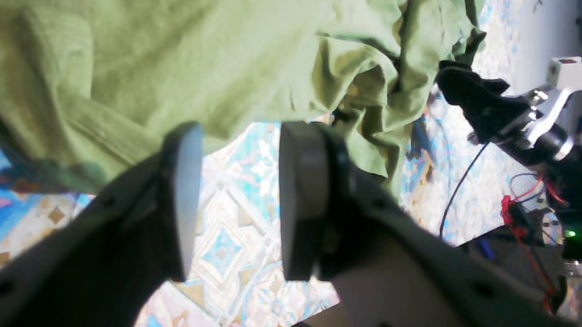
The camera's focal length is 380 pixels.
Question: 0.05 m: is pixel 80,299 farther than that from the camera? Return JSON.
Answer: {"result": true}

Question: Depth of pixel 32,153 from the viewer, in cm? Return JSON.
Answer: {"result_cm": 17.4}

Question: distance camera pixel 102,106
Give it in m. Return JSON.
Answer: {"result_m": 0.192}

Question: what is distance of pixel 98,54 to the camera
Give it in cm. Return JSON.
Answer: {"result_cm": 21.3}

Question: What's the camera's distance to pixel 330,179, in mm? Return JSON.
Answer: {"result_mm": 91}

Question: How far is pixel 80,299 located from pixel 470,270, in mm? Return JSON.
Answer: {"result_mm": 70}

